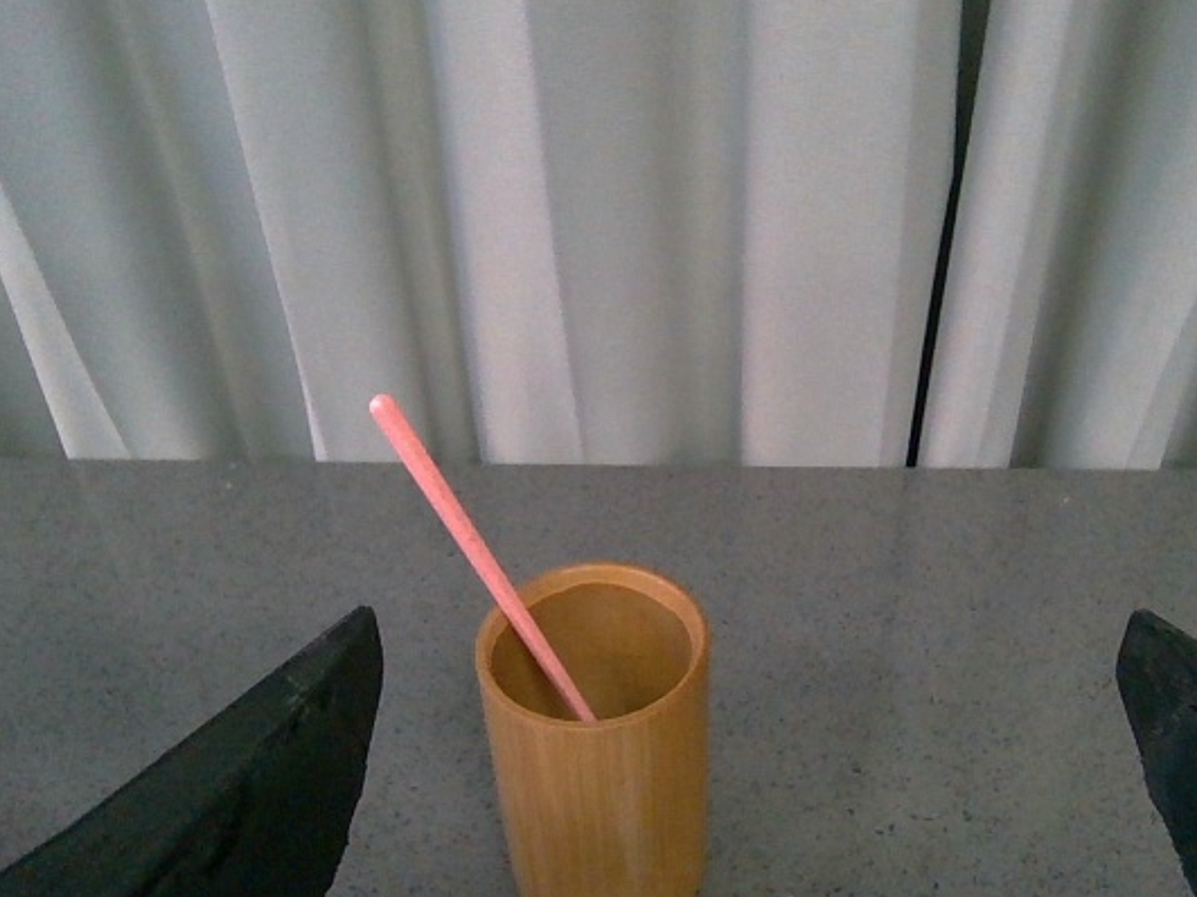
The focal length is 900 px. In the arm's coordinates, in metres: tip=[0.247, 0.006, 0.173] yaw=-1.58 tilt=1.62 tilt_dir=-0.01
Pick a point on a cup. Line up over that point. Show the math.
Cup: pixel (605, 798)
Spot straight below the gripper: below the image
Error right in the image ≈ -0.031 m
Error up in the image ≈ 0.127 m
Image right, in the arm's axes = (cos(yaw), sin(yaw)) = (cos(-1.58), sin(-1.58)) = (-0.009, -1.000)
Image up, in the arm's axes = (-sin(yaw), cos(yaw)) = (1.000, -0.009)
Move = error right × image right + error up × image up = -0.031 × (-0.009, -1.000) + 0.127 × (1.000, -0.009) = (0.127, 0.030) m
Target = tip + move = (0.247, 0.006) + (0.127, 0.030) = (0.374, 0.036) m
Distance to move = √(0.127² + 0.030²) = 0.130 m
Lined up already (within 0.02 m)? 0.130 ≥ 0.02, so no
